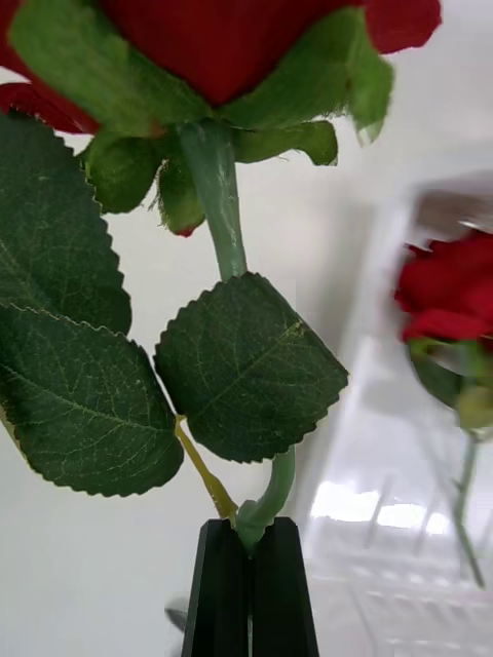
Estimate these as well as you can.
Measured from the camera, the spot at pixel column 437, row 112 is 28.0 cm away.
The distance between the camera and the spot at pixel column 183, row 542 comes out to 33.9 cm.
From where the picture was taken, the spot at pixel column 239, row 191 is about 27.9 cm away.
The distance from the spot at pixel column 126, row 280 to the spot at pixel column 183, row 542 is 22.3 cm.
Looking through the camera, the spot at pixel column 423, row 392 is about 31.8 cm away.
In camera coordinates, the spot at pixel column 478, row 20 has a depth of 26.9 cm.
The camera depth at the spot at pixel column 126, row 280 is 28.7 cm.
